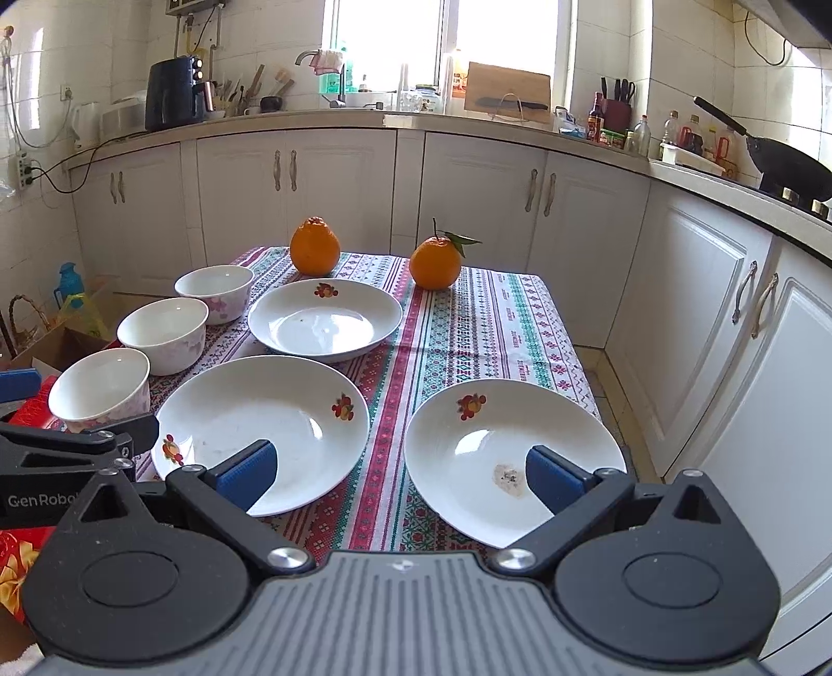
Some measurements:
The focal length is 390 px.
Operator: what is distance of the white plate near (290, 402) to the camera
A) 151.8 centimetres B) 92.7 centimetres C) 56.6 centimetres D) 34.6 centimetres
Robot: D)
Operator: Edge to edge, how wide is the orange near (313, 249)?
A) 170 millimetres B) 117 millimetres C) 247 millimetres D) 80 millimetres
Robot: D)
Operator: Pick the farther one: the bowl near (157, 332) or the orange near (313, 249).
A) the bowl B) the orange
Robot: B)
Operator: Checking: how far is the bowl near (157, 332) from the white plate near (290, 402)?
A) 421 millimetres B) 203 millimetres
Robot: B)
